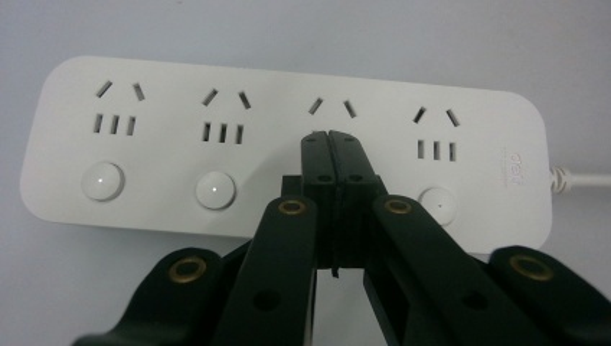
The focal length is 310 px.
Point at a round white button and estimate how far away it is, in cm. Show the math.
Location: (103, 182)
Opposite edges: (88, 196), (117, 168)
Size in pixels = √((117 - 88)² + (196 - 168)²) = 40 px
True size ≈ 1.4 cm
Depth = focal length × true size / size in pixels = 310 × 1.4 / 40 = 10.8 cm
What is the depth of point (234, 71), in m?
0.127
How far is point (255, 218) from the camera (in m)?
0.117
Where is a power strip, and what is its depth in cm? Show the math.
Location: (164, 144)
Opposite edges: (31, 136), (548, 177)
Size in pixels = √((548 - 31)² + (177 - 136)²) = 519 px
True size ≈ 20.2 cm
Depth = focal length × true size / size in pixels = 310 × 20.2 / 519 = 12.1 cm
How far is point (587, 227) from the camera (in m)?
0.150
